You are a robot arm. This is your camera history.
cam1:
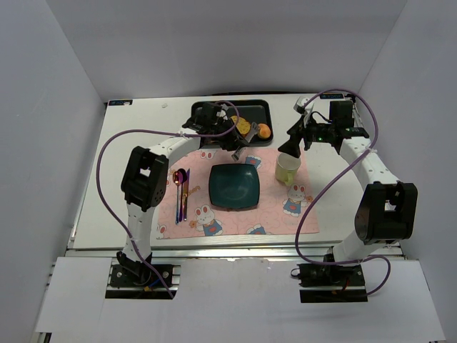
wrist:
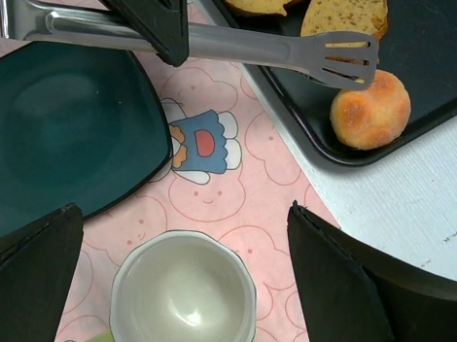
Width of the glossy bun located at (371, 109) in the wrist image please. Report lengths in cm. 7.0 cm
